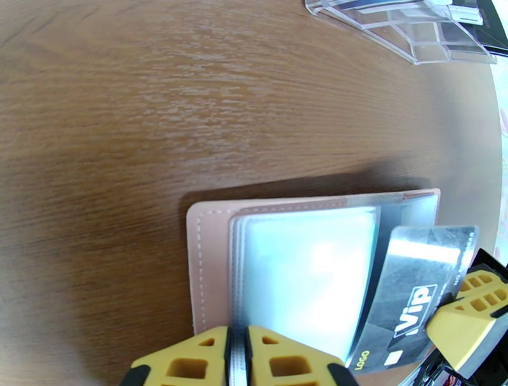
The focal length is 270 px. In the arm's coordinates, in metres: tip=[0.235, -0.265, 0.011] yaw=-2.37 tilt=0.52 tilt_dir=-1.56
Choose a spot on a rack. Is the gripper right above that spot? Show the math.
Rack: pixel (413, 32)
Spot straight below the gripper: (244, 325)
Error right in the picture: about 0.123 m
Error up in the picture: about 0.158 m
Picture right, in the arm's axes = (cos(yaw), sin(yaw)) = (cos(-2.37), sin(-2.37)) = (-0.717, -0.697)
Picture up, in the arm's axes = (-sin(yaw), cos(yaw)) = (0.697, -0.717)
Move = error right * picture right + error up * picture up = 0.123 * (-0.717, -0.697) + 0.158 * (0.697, -0.717) = (0.022, -0.199) m
Goal = tip + move = (0.235, -0.265) + (0.022, -0.199) = (0.257, -0.464) m
Distance to move = sqrt(0.022^2 + (-0.199)^2) = 0.200 m
Lined up (within 0.02 m)? 0.200 >= 0.02, so no
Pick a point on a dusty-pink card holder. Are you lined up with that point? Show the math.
Dusty-pink card holder: pixel (208, 254)
Spot straight below the gripper: (244, 325)
Error right in the picture: about -0.014 m
Error up in the picture: about 0.033 m
Picture right, in the arm's axes = (cos(yaw), sin(yaw)) = (cos(-2.37), sin(-2.37)) = (-0.717, -0.697)
Picture up, in the arm's axes = (-sin(yaw), cos(yaw)) = (0.697, -0.717)
Move = error right * picture right + error up * picture up = -0.014 * (-0.717, -0.697) + 0.033 * (0.697, -0.717) = (0.033, -0.014) m
Goal = tip + move = (0.235, -0.265) + (0.033, -0.014) = (0.268, -0.279) m
Distance to move = sqrt(0.033^2 + (-0.014)^2) = 0.036 m
Lined up (within 0.02 m)? 0.036 >= 0.02, so no
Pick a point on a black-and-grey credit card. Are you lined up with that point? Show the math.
Black-and-grey credit card: pixel (416, 286)
Spot straight below the gripper: (244, 325)
Error right in the picture: about 0.068 m
Error up in the picture: about 0.012 m
Picture right, in the arm's axes = (cos(yaw), sin(yaw)) = (cos(-2.37), sin(-2.37)) = (-0.717, -0.697)
Picture up, in the arm's axes = (-sin(yaw), cos(yaw)) = (0.697, -0.717)
Move = error right * picture right + error up * picture up = 0.068 * (-0.717, -0.697) + 0.012 * (0.697, -0.717) = (-0.040, -0.056) m
Goal = tip + move = (0.235, -0.265) + (-0.040, -0.056) = (0.195, -0.321) m
Distance to move = sqrt((-0.040)^2 + (-0.056)^2) = 0.069 m
Lined up (within 0.02 m)? 0.069 >= 0.02, so no
